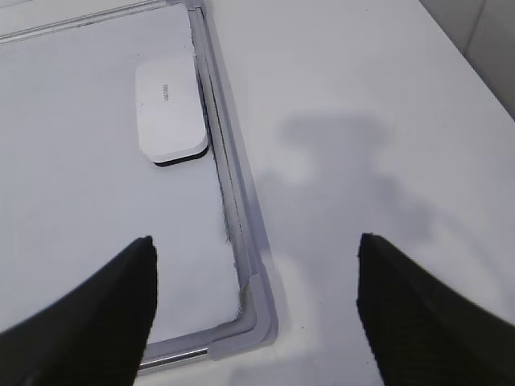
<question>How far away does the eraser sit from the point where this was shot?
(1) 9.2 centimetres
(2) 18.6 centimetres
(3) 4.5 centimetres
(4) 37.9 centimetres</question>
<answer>4</answer>
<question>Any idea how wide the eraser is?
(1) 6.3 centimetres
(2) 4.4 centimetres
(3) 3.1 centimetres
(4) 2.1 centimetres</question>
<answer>1</answer>
